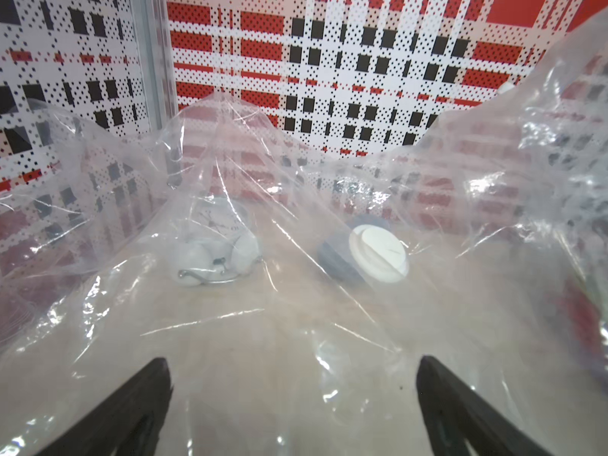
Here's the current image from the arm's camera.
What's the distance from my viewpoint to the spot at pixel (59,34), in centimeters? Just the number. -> 26.2
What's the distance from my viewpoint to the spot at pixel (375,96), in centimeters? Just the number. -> 44.5
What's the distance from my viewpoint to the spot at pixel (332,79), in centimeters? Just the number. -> 43.3
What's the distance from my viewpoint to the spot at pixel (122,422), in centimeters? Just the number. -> 6.8
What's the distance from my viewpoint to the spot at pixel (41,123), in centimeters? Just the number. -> 25.5
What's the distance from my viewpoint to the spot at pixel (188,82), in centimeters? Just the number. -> 43.6
